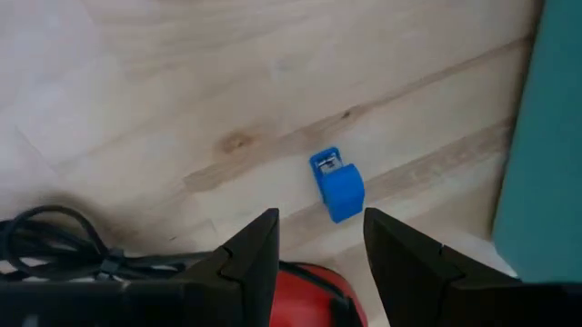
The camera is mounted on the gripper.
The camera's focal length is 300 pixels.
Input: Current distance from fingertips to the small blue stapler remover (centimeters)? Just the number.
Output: 3.7
